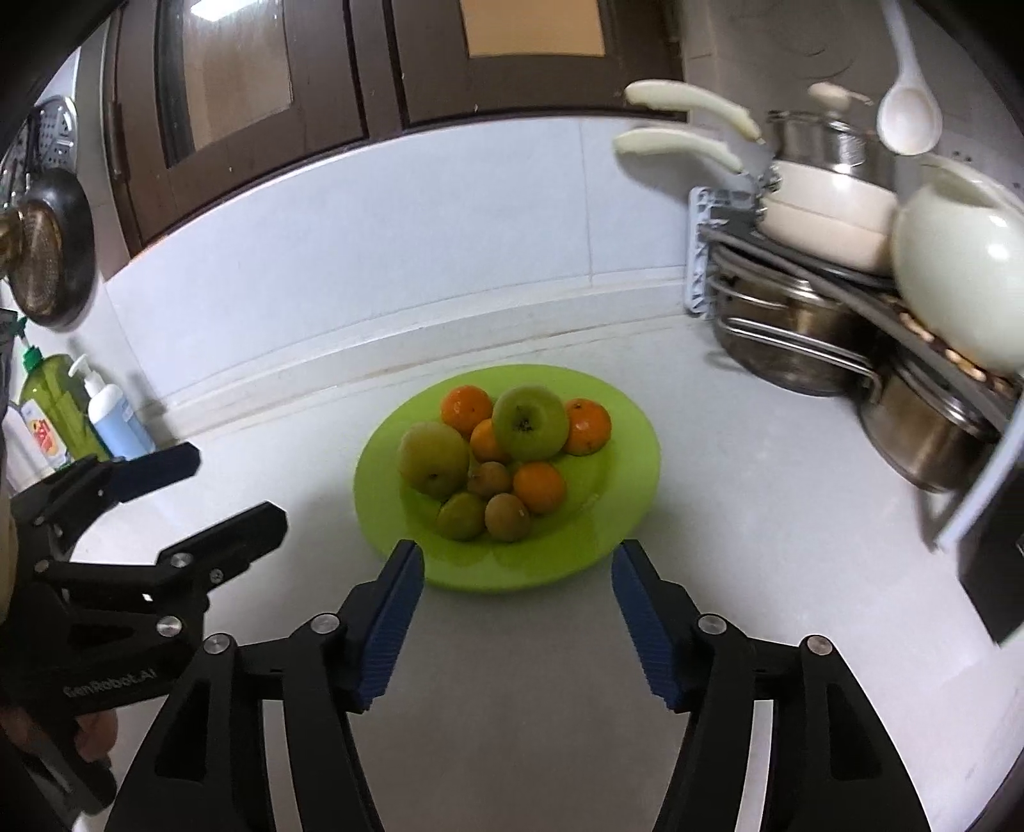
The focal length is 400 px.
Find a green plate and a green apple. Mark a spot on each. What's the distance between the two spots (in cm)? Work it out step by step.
Green plate: at (613, 484), depth ≈ 25.2 cm
Green apple: at (531, 423), depth ≈ 23.6 cm
Gap in the image plane ≈ 6.7 cm
Depth gap = 25.2 − 23.6 = 1.6 cm
Straight-line distance = √(gap in the image plane² + depth gap²) = √(6.7² + 1.6²) = 6.9 cm
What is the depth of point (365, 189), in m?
0.306
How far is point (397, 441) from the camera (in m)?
0.307
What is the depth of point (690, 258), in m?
0.390
